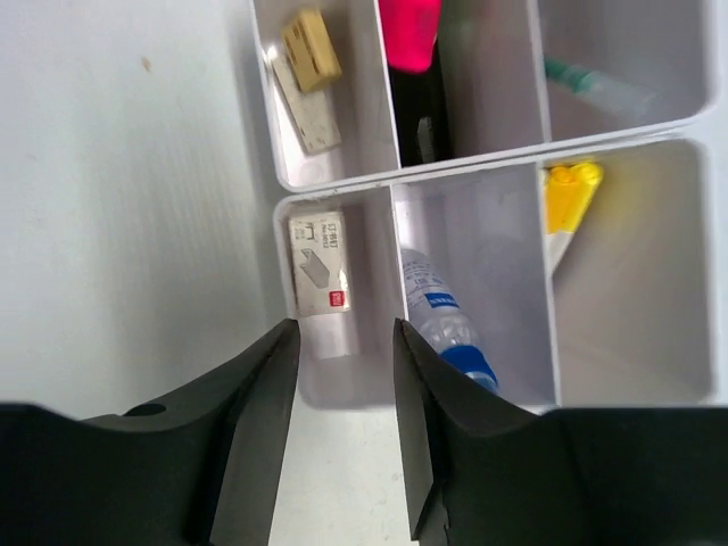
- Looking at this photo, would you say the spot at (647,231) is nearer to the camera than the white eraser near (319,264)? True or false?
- true
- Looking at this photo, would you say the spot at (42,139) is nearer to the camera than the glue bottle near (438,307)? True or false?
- false
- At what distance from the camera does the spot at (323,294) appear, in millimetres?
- 255 mm
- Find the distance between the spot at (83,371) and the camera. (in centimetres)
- 25.3 cm
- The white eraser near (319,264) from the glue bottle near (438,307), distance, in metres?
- 0.081 m
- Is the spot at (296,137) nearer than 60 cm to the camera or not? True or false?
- true
